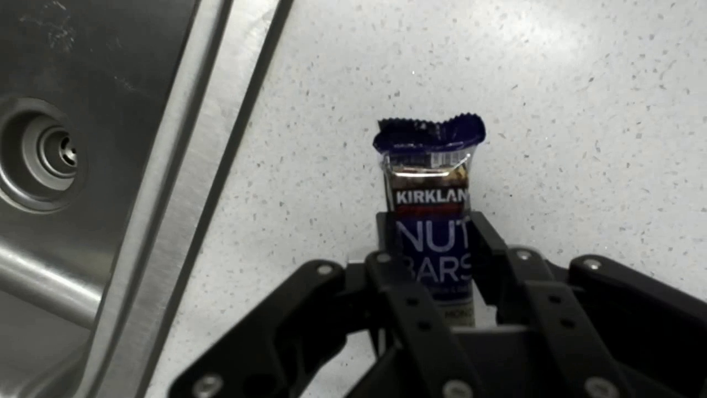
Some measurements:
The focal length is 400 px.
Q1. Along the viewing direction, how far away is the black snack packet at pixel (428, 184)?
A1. ~16 cm

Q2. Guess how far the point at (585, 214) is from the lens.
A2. ~23 cm

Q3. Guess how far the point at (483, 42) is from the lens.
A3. ~22 cm

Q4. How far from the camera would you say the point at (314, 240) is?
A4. ~25 cm

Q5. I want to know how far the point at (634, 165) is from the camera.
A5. ~23 cm

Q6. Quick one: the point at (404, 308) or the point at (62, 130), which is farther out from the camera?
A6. the point at (62, 130)

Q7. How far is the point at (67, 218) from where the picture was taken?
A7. ~42 cm

